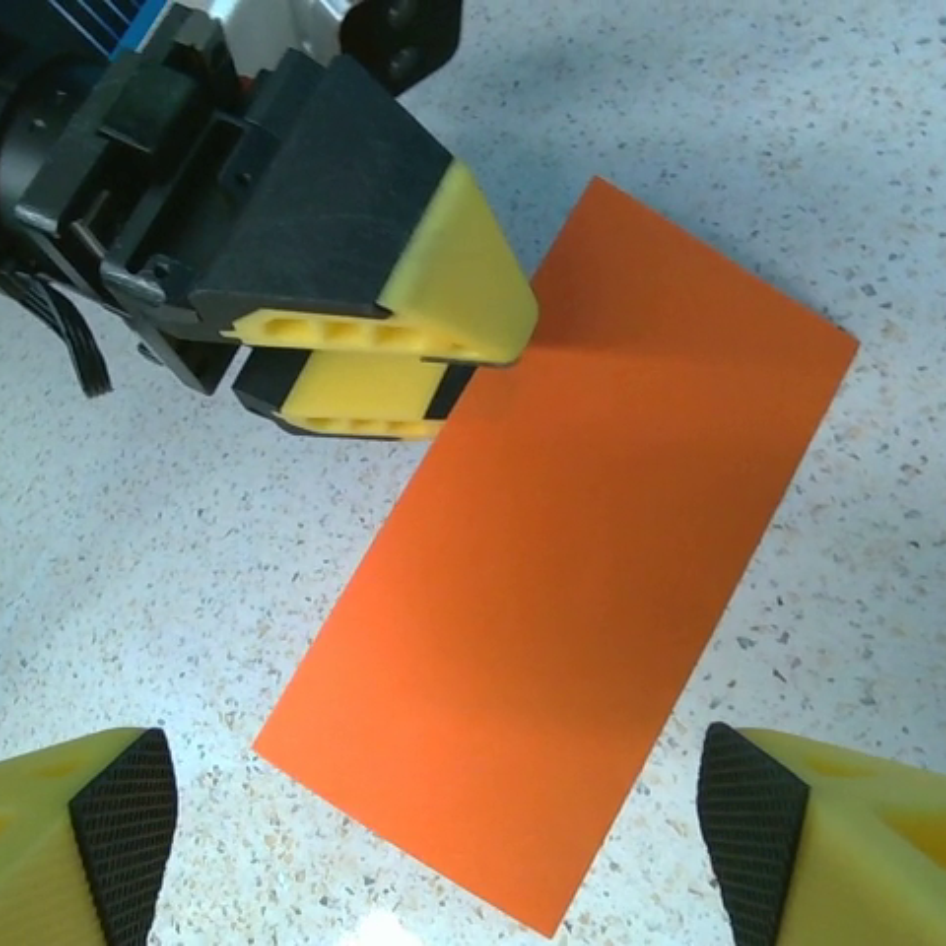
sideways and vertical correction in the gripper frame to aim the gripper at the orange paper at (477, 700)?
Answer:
right 12 mm; down 71 mm
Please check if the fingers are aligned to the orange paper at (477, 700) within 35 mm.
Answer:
nope
